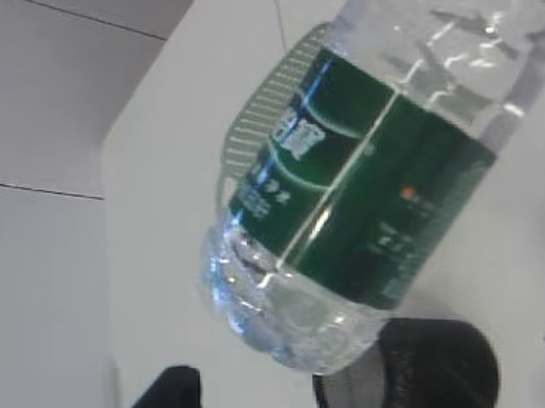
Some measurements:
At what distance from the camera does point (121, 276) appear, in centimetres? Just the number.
113.7
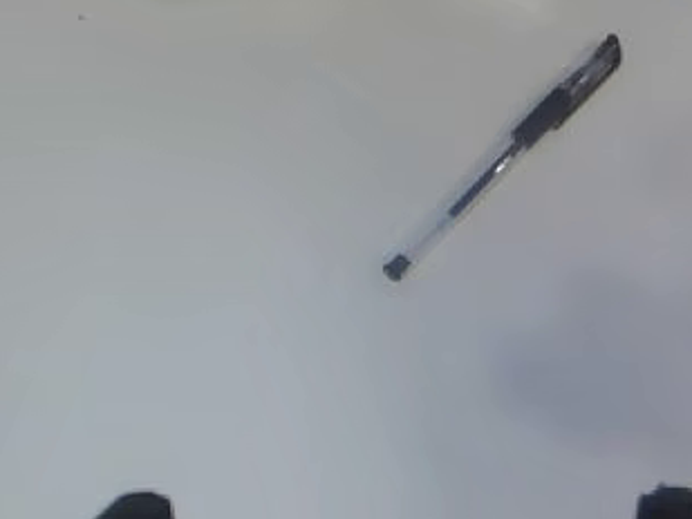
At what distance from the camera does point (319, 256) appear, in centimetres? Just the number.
44.7
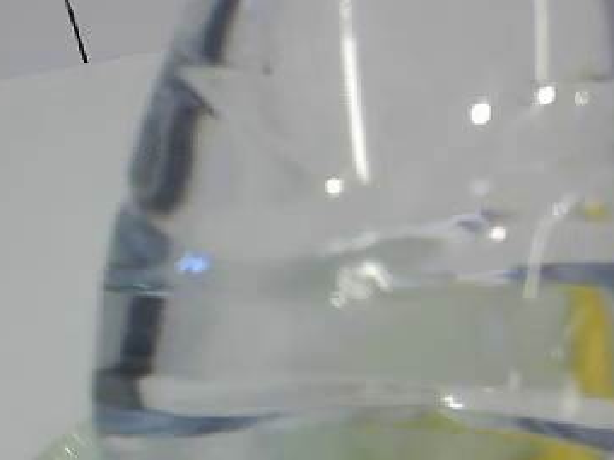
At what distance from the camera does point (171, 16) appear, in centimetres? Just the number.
97.2
